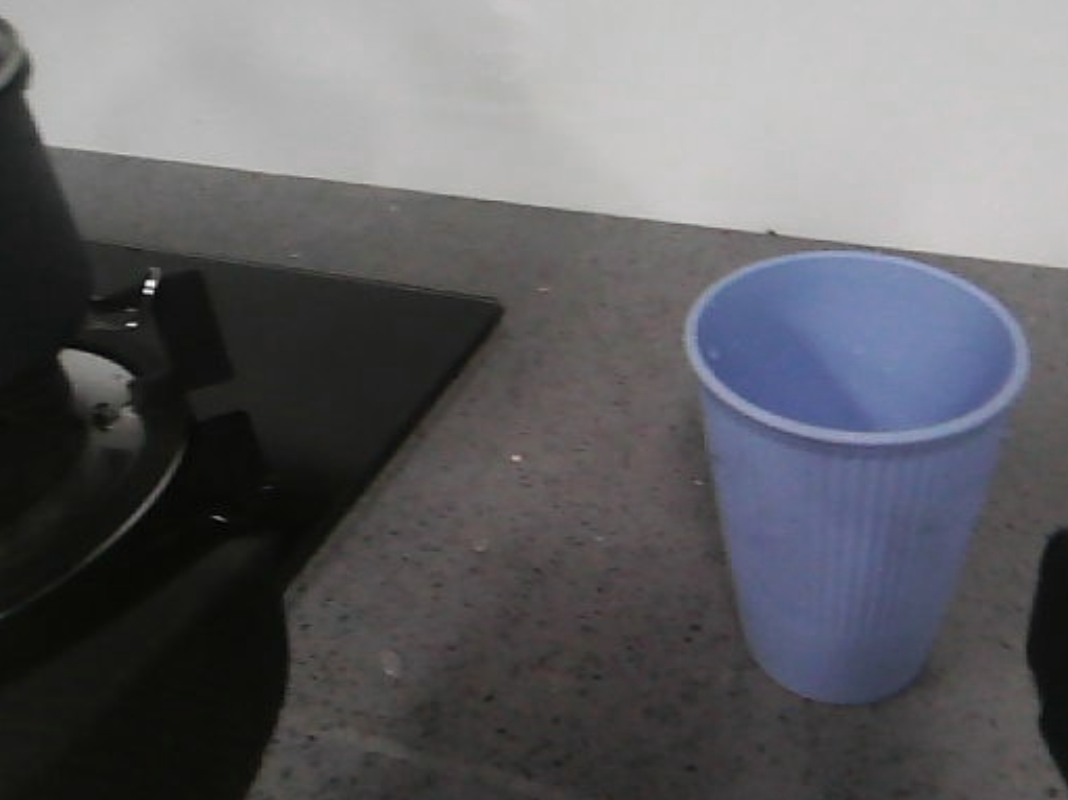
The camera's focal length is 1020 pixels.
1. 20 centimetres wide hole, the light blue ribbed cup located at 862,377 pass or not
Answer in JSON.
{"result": true}
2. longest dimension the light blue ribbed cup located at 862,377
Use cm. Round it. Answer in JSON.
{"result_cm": 12}
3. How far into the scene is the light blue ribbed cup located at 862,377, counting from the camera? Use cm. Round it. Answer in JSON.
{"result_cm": 30}
